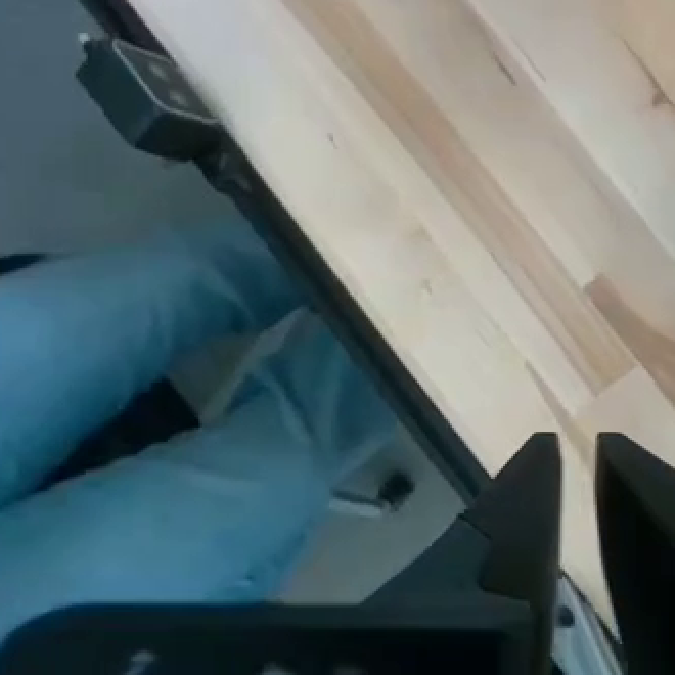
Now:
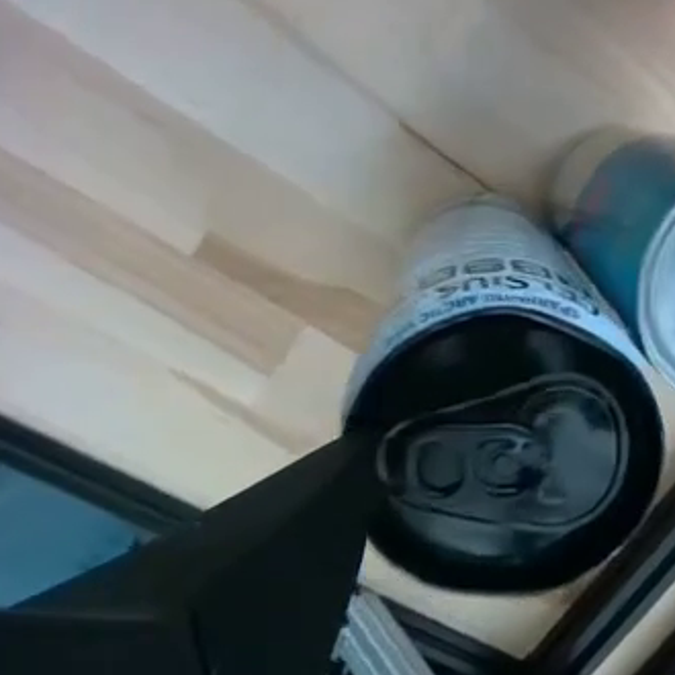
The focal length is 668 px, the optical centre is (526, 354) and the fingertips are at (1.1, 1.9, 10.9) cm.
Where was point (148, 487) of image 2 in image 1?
[470, 454]
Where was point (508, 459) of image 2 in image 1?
out of view
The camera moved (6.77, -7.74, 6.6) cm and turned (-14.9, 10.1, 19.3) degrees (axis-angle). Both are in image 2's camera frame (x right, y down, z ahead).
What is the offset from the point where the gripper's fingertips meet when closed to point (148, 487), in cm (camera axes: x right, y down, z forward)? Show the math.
Same point in image 1: (470, 454)
Lens distortion: small
Without the rotation = (470, 454) rotated by (14.9, -10.1, -19.3) degrees = (359, 316)
Disparity in x = 359 - 148 = 211 px
Pixels from centre = 359 - 526 = -167 px
Depth = (focal length · move right - pixels from centre · move ahead) / disparity = (668 · 6.77 - (-167) · 6.6) / 211 = (4522.36 - (-1102.2)) / 211 = 5624.56 / 211 = 26.7 cm
Right of the camera ≈ -15.3 cm
Down from the camera ≈ 5.4 cm
From the fingertips = (right, down, depth) - fingertips = (-15.3, 5.4, 26.7) - (1.1, 1.9, 10.9) = (-16.4, 3.5, 15.8) cm
Is that point where the fingertips would close? no
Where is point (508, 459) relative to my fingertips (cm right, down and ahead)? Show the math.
Same point in image 1: out of view, so can't triangulate
Estimated depth ≈ 11.3 cm
Right of the camera = (x - centre x) · depth / focal length = (508 - 526) · 11.3 / 668 = -0.3 cm
Down from the camera = (y - centre y) · depth / focal length = (459 - 354) · 11.3 / 668 = 1.8 cm
From the fingertips = (right, down, depth) - fingertips = (-0.3, 1.8, 11.3) - (1.1, 1.9, 10.9) = (-1.4, -0.1, 0.4) cm
Is that point where the fingertips would close? yes
